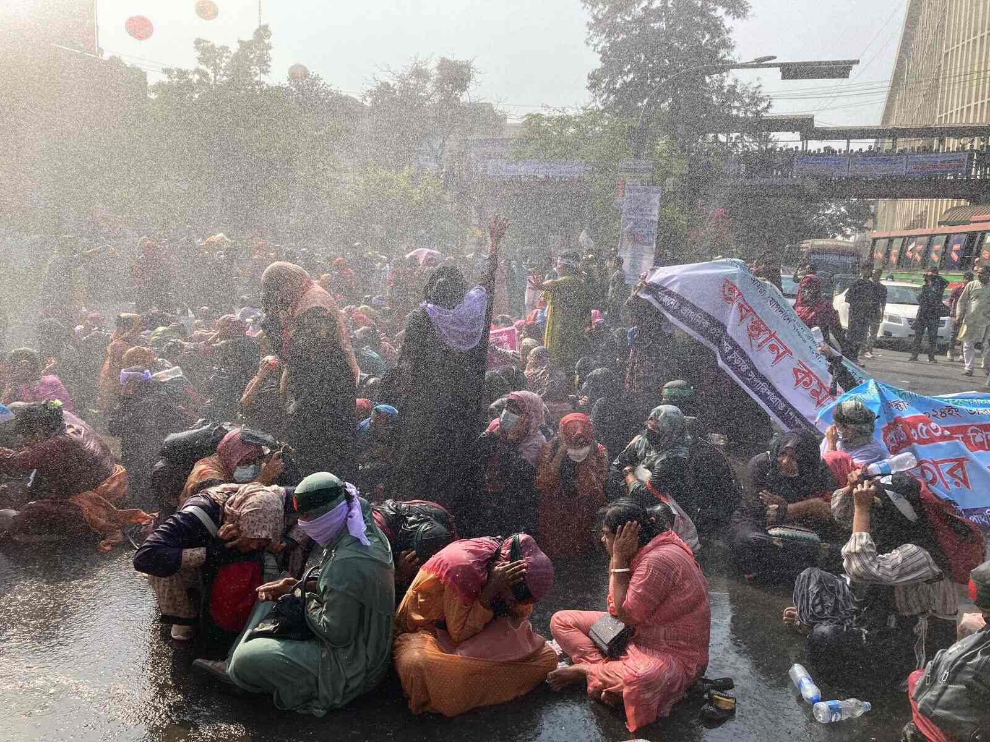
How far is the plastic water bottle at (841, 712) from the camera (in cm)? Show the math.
Opposite edges: (812, 713), (871, 707)
Actual size across the line of sight ≈ 27.6 cm
Size in the image = √((871 − 812)² + (713 − 707)²) = 59 px
Focal length ≈ 820 px
Depth = focal length × actual size / size in the image = 820 × 27.6 / 59 = 383.6 cm
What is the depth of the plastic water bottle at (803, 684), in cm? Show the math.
Opposite edges: (792, 665), (816, 702)
Actual size across the line of sight ≈ 22.1 cm
Size in the image = √((816 − 792)² + (702 − 665)²) = 44 px
Depth = focal length × actual size / size in the image = 820 × 22.1 / 44 = 411.9 cm
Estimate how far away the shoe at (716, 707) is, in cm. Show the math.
Opposite edges: (700, 708), (736, 708)
Actual size across the line of sight ≈ 16.7 cm
Size in the image = 736 − 700 = 36 px
Depth = focal length × actual size / size in the image = 820 × 16.7 / 36 = 380.4 cm
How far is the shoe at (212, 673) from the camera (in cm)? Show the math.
Opposite edges: (192, 662), (233, 682)
Actual size across the line of sight ≈ 20.9 cm
Size in the image = √((233 − 192)² + (682 − 662)²) = 46 px
Depth = focal length × actual size / size in the image = 820 × 20.9 / 46 = 372.6 cm
